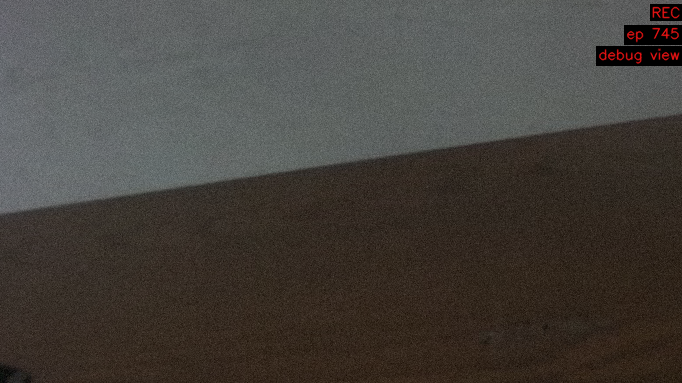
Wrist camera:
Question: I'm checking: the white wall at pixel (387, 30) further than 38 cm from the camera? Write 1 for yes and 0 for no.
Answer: 1

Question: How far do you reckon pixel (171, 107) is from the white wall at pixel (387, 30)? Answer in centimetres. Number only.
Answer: 23.3

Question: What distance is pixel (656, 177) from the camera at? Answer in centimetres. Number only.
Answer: 45.8

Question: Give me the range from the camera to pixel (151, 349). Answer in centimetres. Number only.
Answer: 40.8

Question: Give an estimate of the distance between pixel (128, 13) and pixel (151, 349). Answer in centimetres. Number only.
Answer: 33.0

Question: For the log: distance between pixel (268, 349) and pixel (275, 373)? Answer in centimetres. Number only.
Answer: 2.5

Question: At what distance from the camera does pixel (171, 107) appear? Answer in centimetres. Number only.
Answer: 61.3

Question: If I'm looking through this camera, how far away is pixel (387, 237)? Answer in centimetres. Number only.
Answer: 47.2

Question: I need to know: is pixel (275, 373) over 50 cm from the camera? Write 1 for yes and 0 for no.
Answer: 0

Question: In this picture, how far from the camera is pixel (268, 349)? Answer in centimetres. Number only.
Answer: 37.7

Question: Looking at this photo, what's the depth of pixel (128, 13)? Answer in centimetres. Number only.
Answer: 57.7

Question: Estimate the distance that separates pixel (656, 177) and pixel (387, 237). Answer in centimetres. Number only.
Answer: 23.7

